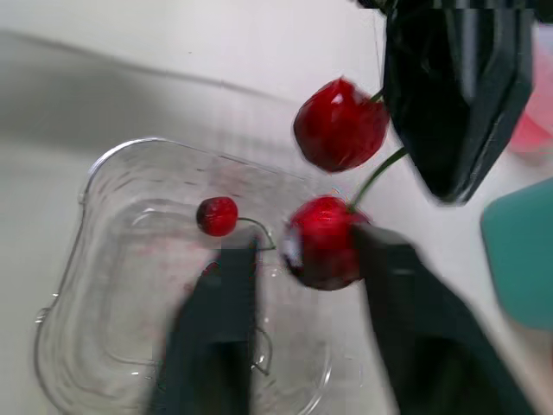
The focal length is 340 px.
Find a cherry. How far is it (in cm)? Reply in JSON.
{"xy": [218, 212], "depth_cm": 25.0}
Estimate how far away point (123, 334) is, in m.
0.23
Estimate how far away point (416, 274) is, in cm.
7.1
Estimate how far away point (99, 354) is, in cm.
22.3
